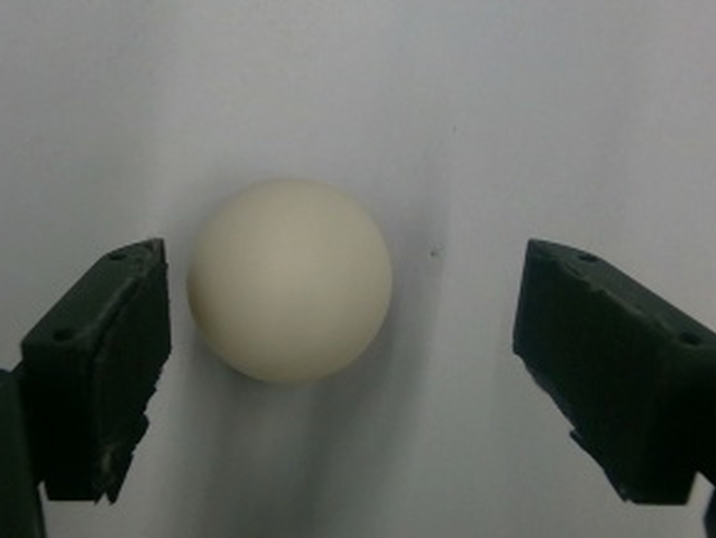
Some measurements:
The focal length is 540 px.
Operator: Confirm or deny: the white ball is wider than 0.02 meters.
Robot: Yep
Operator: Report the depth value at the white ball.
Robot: About 0.09 meters
